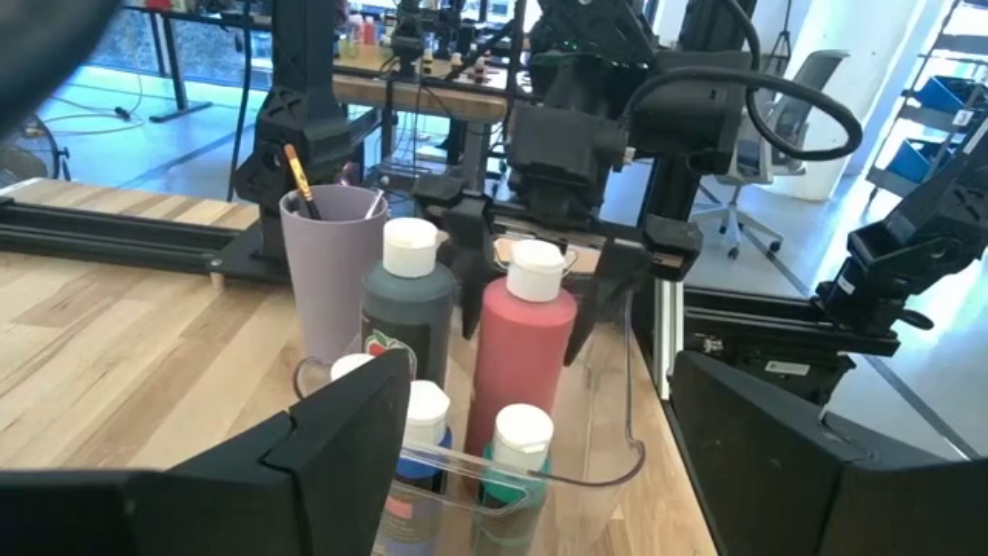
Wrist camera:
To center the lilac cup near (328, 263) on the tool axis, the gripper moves 13 centimeters left and 5 centimeters down.
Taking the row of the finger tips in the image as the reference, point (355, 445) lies below it.
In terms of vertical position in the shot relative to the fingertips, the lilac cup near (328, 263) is further up.
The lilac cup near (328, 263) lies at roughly 35 centimeters from the camera.
